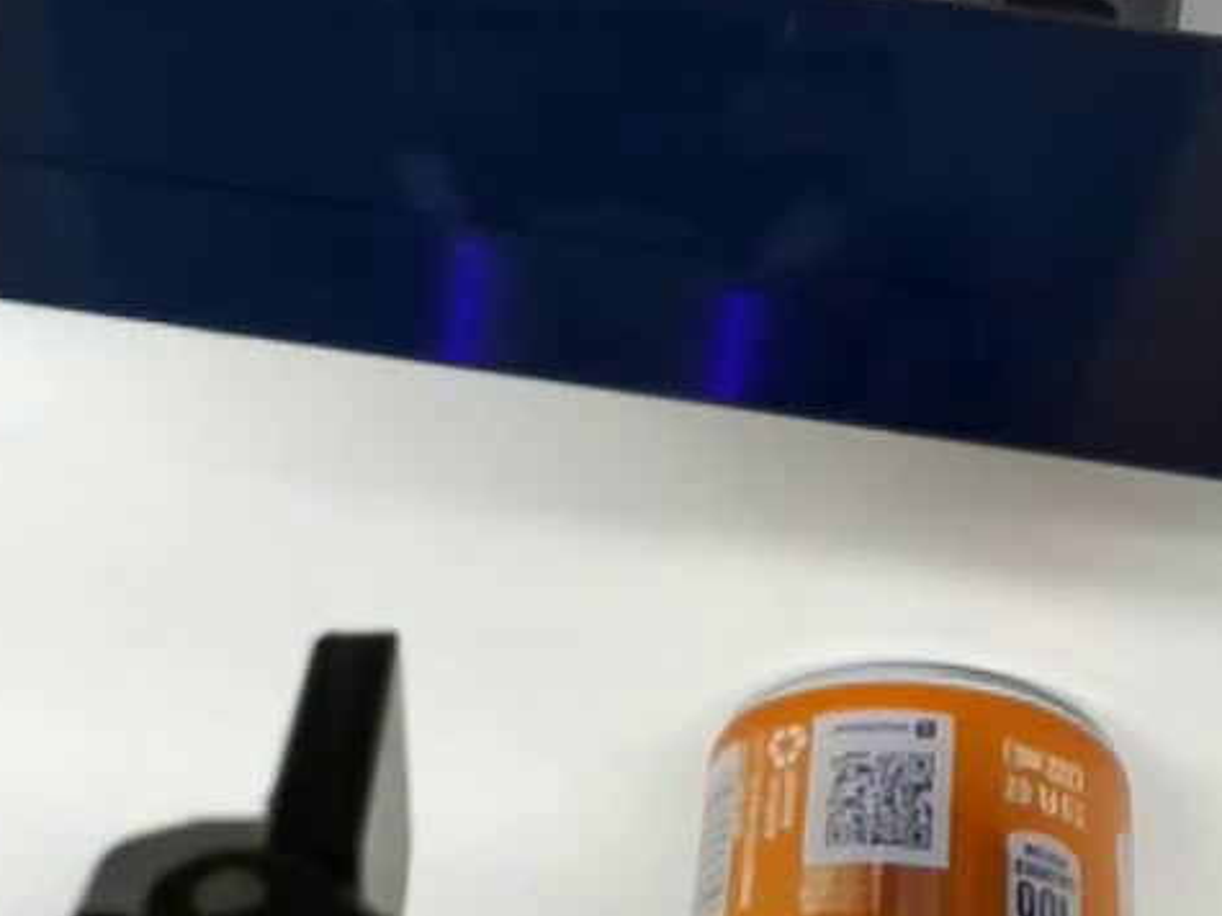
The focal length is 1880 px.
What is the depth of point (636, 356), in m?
0.209
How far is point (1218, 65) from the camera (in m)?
0.242
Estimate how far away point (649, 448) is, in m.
0.215
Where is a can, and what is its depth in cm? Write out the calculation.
Pixel: (914, 904)
Edge pixels: (697, 898), (1129, 893)
Span in the image = √((1129 − 697)² + (898 − 893)²) = 432 px
Physical span ≈ 5.4 cm
Distance from the camera = focal length × physical span ÷ span in the image = 1880 × 5.4 ÷ 432 = 23.5 cm
